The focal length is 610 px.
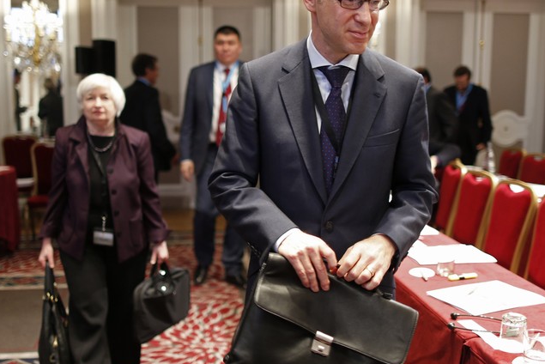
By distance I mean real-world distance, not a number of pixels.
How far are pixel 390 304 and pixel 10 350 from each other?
2.85 m

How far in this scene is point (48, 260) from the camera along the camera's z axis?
8.79 ft

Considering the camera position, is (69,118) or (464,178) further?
(69,118)

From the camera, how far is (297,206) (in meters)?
1.42

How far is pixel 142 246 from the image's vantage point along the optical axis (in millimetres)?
2772

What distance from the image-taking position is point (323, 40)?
144 centimetres

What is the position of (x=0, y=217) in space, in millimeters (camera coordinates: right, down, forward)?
(-2359, 309, 5193)

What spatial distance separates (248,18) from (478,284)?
5848mm

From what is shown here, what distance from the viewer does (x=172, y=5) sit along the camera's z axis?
728 cm

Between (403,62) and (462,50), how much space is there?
98cm

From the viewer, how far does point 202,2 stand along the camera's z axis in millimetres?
7331

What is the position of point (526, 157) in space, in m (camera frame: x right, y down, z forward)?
(2.39, -0.23, 5.76)

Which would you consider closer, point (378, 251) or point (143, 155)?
point (378, 251)

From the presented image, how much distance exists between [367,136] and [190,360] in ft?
7.51

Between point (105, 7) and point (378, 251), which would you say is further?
point (105, 7)

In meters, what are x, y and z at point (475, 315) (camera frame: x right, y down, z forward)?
(0.63, 0.41, 1.91)

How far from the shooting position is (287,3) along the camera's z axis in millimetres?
7130

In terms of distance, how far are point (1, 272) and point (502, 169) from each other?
15.9 feet

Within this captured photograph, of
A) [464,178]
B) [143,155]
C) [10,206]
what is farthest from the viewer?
[10,206]

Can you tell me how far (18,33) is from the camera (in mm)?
6649

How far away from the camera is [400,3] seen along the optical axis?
737 centimetres

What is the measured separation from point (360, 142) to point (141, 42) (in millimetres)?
6360

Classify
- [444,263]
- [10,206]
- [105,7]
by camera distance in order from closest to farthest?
1. [444,263]
2. [10,206]
3. [105,7]
